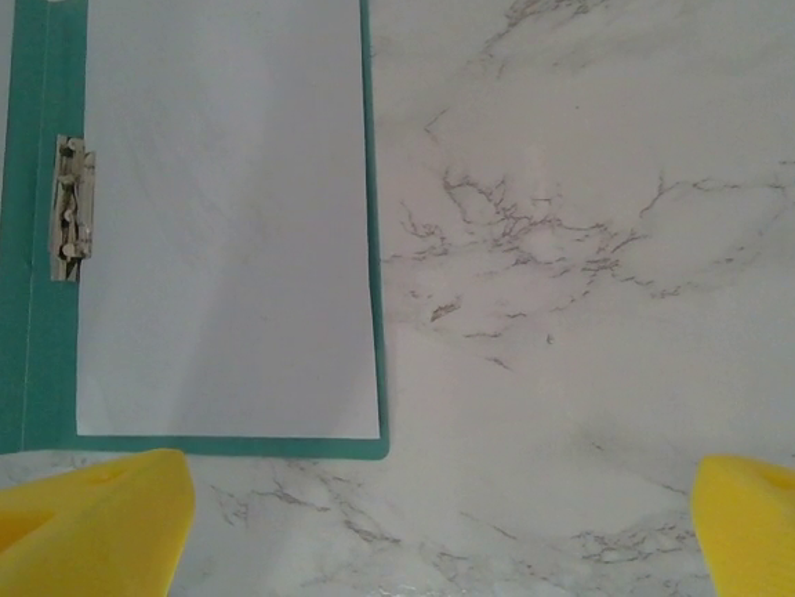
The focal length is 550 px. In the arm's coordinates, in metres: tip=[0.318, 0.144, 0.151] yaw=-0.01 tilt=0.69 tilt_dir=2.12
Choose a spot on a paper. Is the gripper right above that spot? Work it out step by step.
Paper: pixel (225, 196)
Going straight down, the gripper lands at: (579, 404)
Error right in the image ~ -0.189 m
Error up in the image ~ 0.104 m
Image right, in the arm's axes = (cos(yaw), sin(yaw)) = (cos(-0.01), sin(-0.01)) = (1.000, -0.010)
Image up, in the arm's axes = (-sin(yaw), cos(yaw)) = (0.010, 1.000)
Move = error right * image right + error up * image up = -0.189 * (1.000, -0.010) + 0.104 * (0.010, 1.000) = (-0.188, 0.106) m
Goal = tip + move = (0.318, 0.144) + (-0.188, 0.106) = (0.130, 0.250) m
Length of the move = sqrt((-0.188)**2 + 0.106**2) = 0.216 m
Lined up (within 0.02 m)? 0.216 >= 0.02, so no
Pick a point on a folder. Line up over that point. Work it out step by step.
Folder: pixel (28, 348)
Going straight down, the gripper lands at: (579, 404)
Error right in the image ~ -0.335 m
Error up in the image ~ 0.019 m
Image right, in the arm's axes = (cos(yaw), sin(yaw)) = (cos(-0.01), sin(-0.01)) = (1.000, -0.010)
Image up, in the arm's axes = (-sin(yaw), cos(yaw)) = (0.010, 1.000)
Move = error right * image right + error up * image up = -0.335 * (1.000, -0.010) + 0.019 * (0.010, 1.000) = (-0.335, 0.022) m
Goal = tip + move = (0.318, 0.144) + (-0.335, 0.022) = (-0.017, 0.166) m
Length of the move = sqrt((-0.335)**2 + 0.022**2) = 0.336 m
Already lined up (within 0.02 m)? 0.336 >= 0.02, so no
